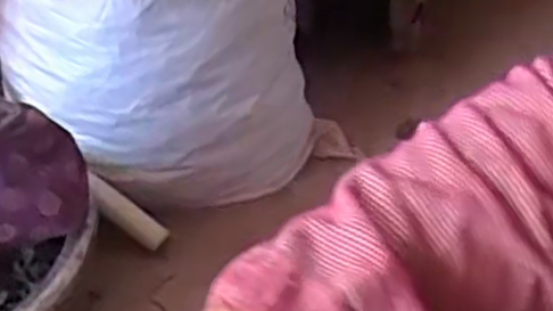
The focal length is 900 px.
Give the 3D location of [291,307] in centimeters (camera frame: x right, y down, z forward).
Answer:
(0.4, 3.9, 23.3)

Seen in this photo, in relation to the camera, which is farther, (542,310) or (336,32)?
(336,32)

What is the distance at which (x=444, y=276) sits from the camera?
25.4 centimetres

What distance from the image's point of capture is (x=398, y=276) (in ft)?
0.781

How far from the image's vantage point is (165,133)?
3.448 ft

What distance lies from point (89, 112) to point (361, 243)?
815 mm

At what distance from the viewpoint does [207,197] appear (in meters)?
1.115

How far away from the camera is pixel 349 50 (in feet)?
4.778

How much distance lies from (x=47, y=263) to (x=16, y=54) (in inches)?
10.55

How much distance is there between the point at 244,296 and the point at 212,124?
83.6cm

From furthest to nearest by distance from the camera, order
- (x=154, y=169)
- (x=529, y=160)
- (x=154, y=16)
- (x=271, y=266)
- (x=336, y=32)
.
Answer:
1. (x=336, y=32)
2. (x=154, y=169)
3. (x=154, y=16)
4. (x=529, y=160)
5. (x=271, y=266)

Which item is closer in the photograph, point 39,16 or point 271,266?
point 271,266

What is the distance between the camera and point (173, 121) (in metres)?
1.045

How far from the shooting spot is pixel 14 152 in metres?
0.821

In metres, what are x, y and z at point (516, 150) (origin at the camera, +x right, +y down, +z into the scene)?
(0.071, -0.001, 0.277)

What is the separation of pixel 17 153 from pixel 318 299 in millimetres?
639

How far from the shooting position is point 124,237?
1.081 m

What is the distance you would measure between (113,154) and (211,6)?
8.28 inches

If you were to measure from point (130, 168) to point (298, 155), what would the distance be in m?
0.227

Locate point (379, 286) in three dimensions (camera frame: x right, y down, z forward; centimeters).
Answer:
(2.7, 3.4, 23.6)

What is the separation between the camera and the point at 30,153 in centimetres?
83.0

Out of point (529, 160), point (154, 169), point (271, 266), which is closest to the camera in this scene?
point (271, 266)
